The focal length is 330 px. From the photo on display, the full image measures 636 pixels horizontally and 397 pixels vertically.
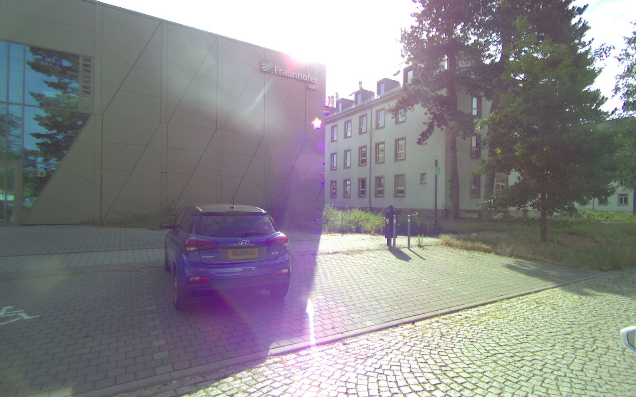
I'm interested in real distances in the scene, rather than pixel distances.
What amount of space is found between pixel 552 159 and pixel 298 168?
13.2 m

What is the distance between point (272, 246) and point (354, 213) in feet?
39.2

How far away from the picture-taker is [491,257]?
9.36 meters

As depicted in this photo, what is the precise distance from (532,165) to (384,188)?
72.6 feet

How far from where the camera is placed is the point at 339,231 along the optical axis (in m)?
14.2

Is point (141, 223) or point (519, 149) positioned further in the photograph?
point (141, 223)

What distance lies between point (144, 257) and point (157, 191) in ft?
31.5

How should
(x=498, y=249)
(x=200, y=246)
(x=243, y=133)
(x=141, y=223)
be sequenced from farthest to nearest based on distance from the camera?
(x=243, y=133) > (x=141, y=223) > (x=498, y=249) > (x=200, y=246)

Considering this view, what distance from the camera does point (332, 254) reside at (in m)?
9.09

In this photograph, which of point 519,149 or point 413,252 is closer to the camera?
point 413,252

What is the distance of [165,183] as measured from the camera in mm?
16522

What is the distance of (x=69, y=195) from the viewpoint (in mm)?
14495

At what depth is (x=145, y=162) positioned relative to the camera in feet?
52.6

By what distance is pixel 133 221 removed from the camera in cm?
1459

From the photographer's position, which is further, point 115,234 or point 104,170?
point 104,170

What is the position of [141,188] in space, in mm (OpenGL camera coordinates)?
(-8747, 587, -15979)

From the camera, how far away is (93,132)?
1491cm

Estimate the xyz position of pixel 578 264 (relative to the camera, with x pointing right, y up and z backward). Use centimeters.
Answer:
(689, -162, -869)

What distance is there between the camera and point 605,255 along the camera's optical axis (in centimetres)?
883

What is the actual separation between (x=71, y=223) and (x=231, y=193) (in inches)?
285

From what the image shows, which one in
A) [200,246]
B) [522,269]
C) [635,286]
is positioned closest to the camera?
[200,246]

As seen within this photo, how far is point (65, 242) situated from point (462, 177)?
91.6 feet

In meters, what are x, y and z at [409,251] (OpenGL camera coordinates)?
(2.73, -1.50, -10.05)
